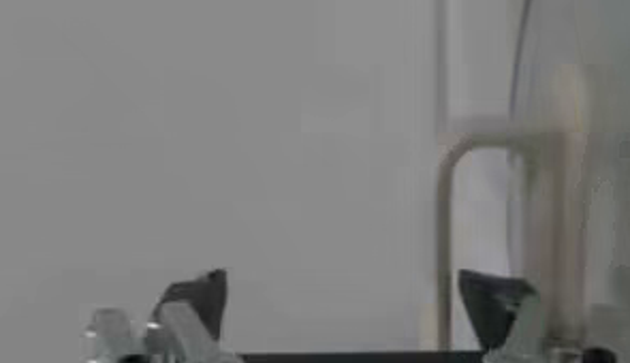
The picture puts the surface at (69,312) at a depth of 0.609 m.
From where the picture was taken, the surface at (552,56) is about 0.303 m away.
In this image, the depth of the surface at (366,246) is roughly 0.587 m.
